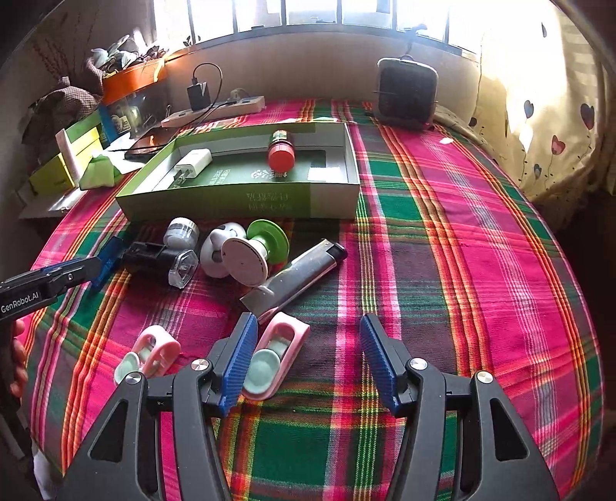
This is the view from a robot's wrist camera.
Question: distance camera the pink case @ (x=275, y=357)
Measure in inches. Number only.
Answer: 4.2

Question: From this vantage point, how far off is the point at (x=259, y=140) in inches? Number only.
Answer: 10.9

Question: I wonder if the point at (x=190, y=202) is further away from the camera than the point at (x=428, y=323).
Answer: Yes.

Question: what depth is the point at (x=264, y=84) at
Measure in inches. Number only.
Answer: 19.8

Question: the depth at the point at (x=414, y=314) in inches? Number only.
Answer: 5.4

